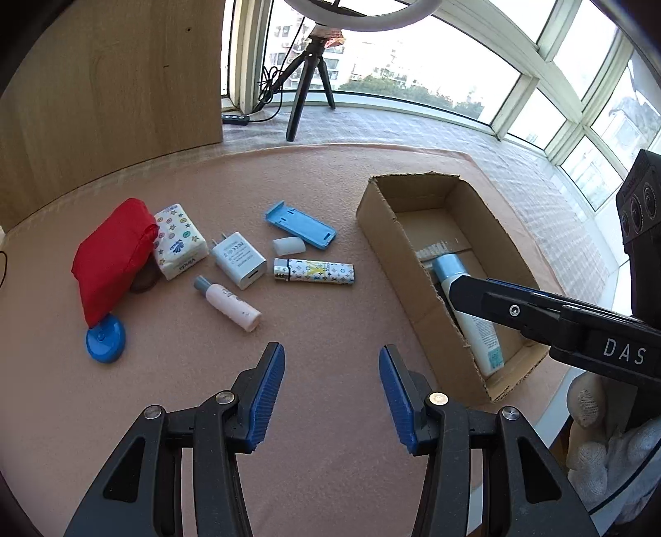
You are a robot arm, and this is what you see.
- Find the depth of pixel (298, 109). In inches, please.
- 13.5 inches
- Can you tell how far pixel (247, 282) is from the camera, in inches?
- 9.1 inches
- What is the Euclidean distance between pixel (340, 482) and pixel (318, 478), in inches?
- 0.8 inches
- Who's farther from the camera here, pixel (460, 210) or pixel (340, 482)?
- pixel (460, 210)
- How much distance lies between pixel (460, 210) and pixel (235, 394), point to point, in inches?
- 14.4 inches
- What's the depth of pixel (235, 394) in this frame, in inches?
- 3.1 inches
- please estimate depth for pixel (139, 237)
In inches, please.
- 7.1 inches
